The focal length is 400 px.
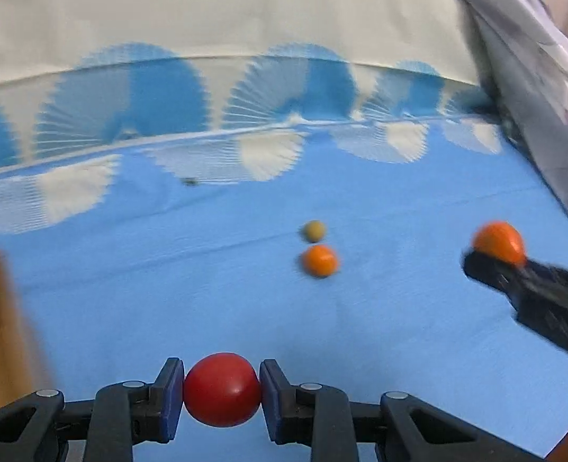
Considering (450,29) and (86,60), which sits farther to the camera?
(450,29)

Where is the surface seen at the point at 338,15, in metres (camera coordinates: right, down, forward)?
(0.109, -0.385, 0.626)

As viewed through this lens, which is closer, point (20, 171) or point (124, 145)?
point (20, 171)

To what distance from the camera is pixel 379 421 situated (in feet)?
0.305

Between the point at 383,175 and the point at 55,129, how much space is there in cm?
51.2

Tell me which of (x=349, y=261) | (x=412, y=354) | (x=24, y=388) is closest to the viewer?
(x=24, y=388)

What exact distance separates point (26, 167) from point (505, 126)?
1.064m

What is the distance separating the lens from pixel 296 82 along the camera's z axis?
654mm

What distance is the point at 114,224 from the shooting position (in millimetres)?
451

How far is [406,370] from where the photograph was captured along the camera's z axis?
1.274 ft

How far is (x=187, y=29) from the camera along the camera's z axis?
0.517m

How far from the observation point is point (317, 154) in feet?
2.093

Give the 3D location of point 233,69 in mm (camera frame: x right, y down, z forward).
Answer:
(-73, -259, 589)

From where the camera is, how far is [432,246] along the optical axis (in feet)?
1.769

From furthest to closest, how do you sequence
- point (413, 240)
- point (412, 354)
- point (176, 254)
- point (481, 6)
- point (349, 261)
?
point (481, 6)
point (413, 240)
point (349, 261)
point (176, 254)
point (412, 354)

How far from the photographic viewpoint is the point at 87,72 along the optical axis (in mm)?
467

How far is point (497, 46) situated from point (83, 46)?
2.918 ft

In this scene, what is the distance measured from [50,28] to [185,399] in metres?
0.513

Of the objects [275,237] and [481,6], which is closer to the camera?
[275,237]

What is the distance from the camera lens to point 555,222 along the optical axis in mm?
683

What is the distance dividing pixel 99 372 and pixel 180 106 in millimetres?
413

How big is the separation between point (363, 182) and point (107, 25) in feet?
1.458

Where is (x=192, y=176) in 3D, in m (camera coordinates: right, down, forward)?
(-0.127, -0.079, 0.542)
